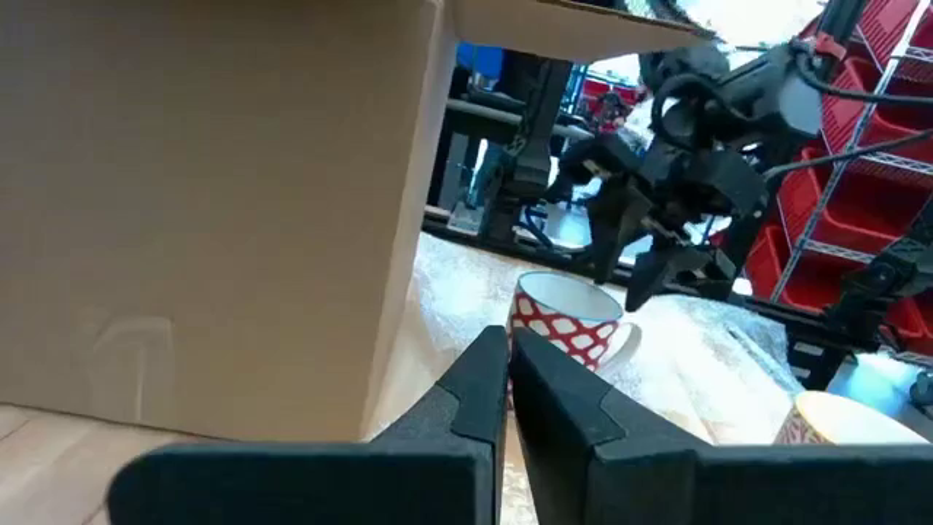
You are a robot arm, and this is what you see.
- forward distance from the fingertips along the gripper's axis to the mug located at (561, 306): 223 mm
- the mug located at (561, 306) lateral displacement from the gripper axis: Right 57 mm
